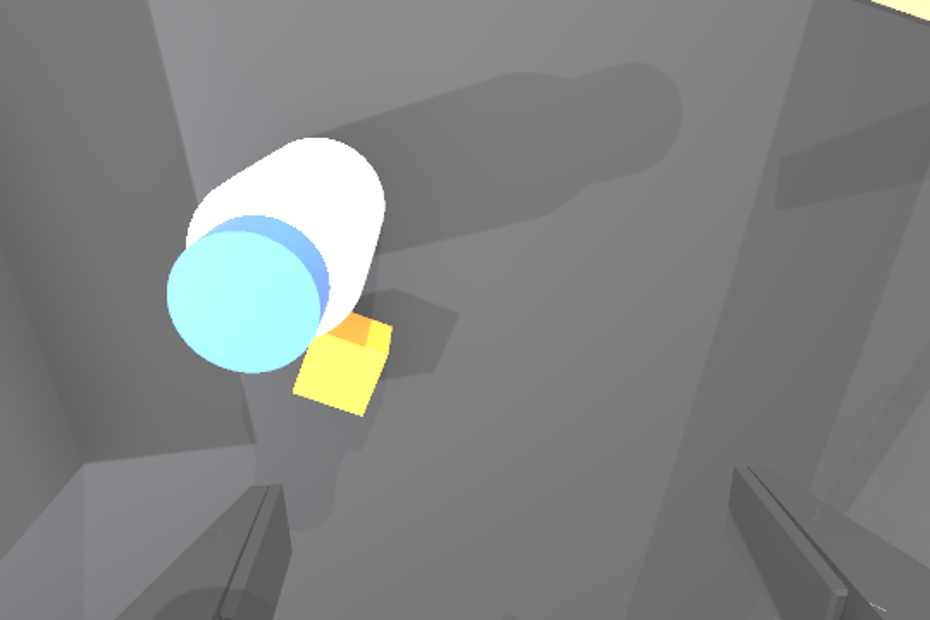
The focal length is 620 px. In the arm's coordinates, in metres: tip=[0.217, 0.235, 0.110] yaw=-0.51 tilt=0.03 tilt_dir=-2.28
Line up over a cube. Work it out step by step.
Cube: pixel (345, 364)
Spot straight below the gripper: (468, 273)
Error right in the picture: about -0.041 m
Error up in the picture: about -0.022 m
Picture right, in the arm's axes = (cos(yaw), sin(yaw)) = (cos(-0.51), sin(-0.51)) = (0.873, -0.488)
Picture up, in the arm's axes = (-sin(yaw), cos(yaw)) = (0.488, 0.873)
Move = error right * picture right + error up * picture up = -0.041 * (0.873, -0.488) + (-0.022) * (0.488, 0.873) = (-0.047, 0.001) m
Goal = tip + move = (0.217, 0.235) + (-0.047, 0.001) = (0.170, 0.236) m
Length of the move = sqrt((-0.047)^2 + 0.001^2) = 0.047 m
Already lined up (within 0.02 m)? 0.047 >= 0.02, so no
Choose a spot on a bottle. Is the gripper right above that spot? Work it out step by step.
Bottle: pixel (278, 255)
Spot straight below the gripper: (468, 273)
Error right in the picture: about -0.041 m
Error up in the picture: about 0.036 m
Picture right, in the arm's axes = (cos(yaw), sin(yaw)) = (cos(-0.51), sin(-0.51)) = (0.873, -0.488)
Picture up, in the arm's axes = (-sin(yaw), cos(yaw)) = (0.488, 0.873)
Move = error right * picture right + error up * picture up = -0.041 * (0.873, -0.488) + 0.036 * (0.488, 0.873) = (-0.018, 0.051) m
Goal = tip + move = (0.217, 0.235) + (-0.018, 0.051) = (0.199, 0.286) m
Length of the move = sqrt((-0.018)^2 + 0.051^2) = 0.054 m
Lined up (within 0.02 m)? 0.054 >= 0.02, so no
